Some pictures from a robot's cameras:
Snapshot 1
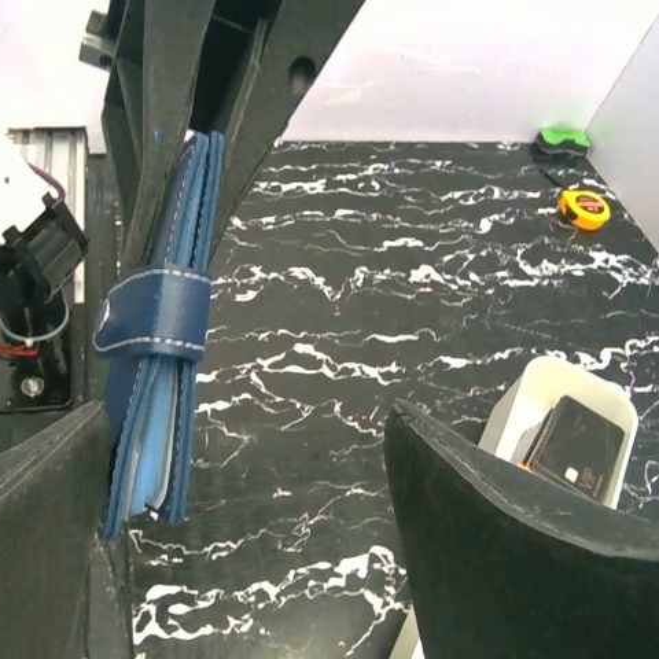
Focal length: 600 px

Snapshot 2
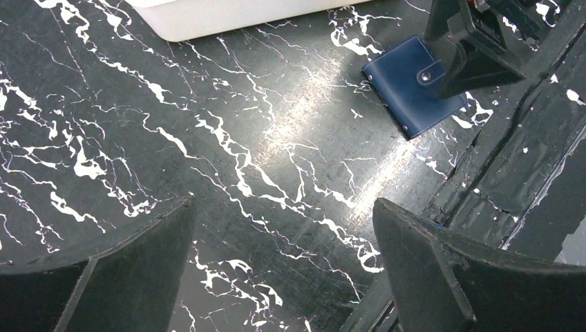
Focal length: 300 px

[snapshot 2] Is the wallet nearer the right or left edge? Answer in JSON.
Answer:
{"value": "right"}
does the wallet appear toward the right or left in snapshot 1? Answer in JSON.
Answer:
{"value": "left"}
